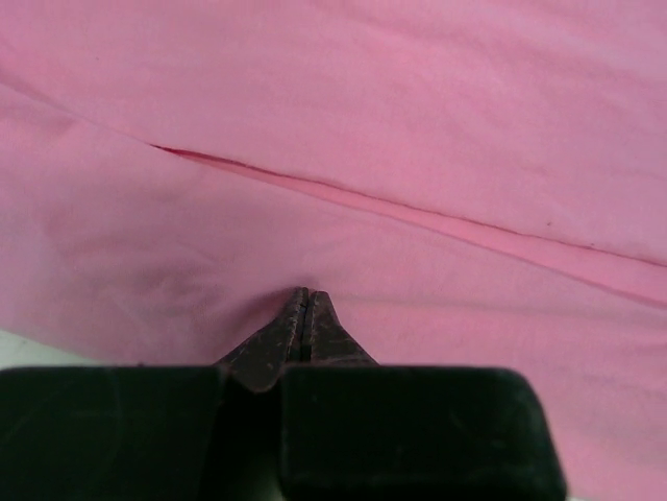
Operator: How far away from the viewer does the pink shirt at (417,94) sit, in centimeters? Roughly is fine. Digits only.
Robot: 17
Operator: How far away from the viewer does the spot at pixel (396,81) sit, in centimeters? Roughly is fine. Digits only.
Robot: 17
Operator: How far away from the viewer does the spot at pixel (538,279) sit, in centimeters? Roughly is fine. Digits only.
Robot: 17
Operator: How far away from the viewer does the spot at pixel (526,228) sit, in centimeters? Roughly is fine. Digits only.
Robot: 17
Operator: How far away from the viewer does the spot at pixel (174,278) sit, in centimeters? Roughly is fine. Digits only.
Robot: 16
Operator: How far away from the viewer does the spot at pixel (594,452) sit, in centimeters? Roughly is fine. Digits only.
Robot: 17
